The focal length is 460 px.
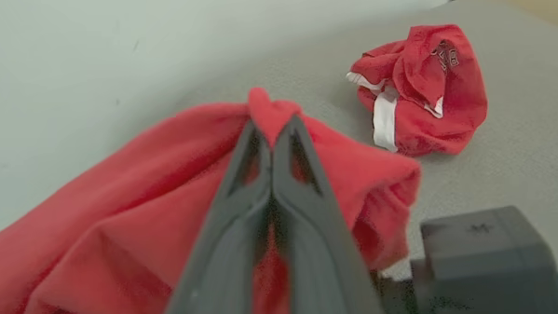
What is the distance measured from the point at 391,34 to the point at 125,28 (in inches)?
19.34

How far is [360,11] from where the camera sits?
1029 mm

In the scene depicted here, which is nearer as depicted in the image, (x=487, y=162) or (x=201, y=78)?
(x=487, y=162)

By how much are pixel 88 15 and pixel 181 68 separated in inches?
7.90

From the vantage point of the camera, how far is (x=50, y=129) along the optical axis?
597mm

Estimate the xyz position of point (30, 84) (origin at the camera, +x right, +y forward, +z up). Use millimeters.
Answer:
(-300, 531, 86)

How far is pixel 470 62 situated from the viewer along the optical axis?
519 mm

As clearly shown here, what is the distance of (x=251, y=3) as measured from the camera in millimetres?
743

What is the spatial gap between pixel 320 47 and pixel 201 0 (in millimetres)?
215

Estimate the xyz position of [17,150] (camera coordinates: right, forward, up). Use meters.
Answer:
(-0.335, 0.575, 0.007)

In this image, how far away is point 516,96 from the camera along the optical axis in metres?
0.720

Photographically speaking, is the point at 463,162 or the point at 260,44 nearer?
the point at 463,162

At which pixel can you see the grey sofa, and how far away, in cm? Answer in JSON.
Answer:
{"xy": [554, 132], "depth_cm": 67.6}

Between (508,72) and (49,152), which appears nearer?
(49,152)

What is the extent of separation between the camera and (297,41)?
912mm

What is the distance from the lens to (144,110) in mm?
709

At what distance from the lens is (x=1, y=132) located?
541 mm

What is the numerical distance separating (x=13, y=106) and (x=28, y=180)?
129 mm
